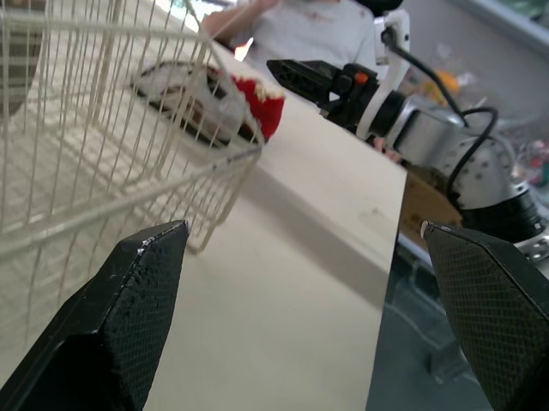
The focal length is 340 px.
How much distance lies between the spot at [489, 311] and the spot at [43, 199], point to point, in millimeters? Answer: Roughly 271mm
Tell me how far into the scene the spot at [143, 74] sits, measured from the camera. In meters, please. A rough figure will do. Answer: Roughly 0.39m
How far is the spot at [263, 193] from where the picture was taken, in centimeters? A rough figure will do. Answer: Roughly 38cm
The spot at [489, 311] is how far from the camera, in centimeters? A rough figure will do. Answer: Roughly 7cm
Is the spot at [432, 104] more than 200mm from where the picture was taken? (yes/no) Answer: Yes
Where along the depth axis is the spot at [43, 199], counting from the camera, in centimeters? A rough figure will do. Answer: Roughly 24cm
